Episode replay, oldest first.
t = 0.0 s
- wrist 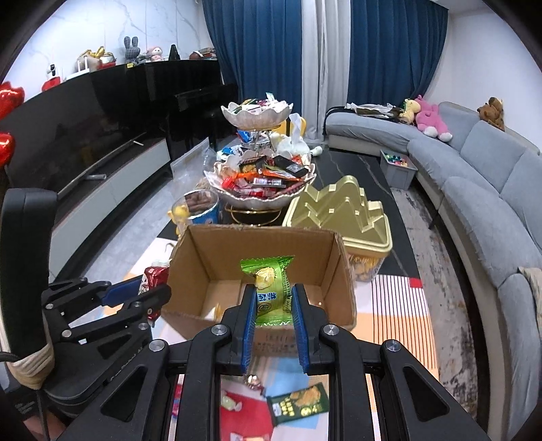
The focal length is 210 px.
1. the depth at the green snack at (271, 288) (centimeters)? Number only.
11.2
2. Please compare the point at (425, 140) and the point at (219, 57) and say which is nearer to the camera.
point at (425, 140)
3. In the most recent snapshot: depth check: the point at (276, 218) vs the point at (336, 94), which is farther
point at (336, 94)
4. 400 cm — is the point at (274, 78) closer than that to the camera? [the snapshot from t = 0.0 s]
yes
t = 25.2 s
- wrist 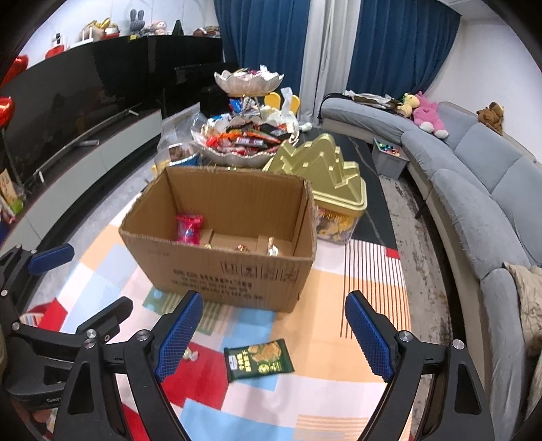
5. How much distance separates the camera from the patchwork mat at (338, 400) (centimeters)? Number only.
21.4
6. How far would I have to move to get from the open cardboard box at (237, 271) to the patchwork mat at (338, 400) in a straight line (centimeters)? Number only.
23.4
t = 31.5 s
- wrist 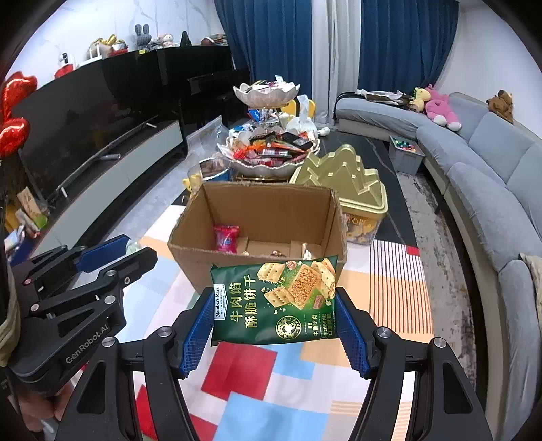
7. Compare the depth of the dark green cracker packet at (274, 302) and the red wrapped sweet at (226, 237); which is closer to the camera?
dark green cracker packet
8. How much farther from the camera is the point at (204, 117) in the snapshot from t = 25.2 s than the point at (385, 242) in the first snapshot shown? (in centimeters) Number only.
25.6
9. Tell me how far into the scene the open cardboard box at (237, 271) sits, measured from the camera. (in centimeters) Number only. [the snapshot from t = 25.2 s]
22.2
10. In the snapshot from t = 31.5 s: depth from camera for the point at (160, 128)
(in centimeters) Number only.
134.4
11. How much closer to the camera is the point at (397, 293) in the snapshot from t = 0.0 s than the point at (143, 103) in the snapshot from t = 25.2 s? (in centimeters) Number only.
94.0
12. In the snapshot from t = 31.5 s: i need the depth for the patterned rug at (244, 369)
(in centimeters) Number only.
27.2
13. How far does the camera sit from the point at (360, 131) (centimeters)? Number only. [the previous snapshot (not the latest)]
155.0
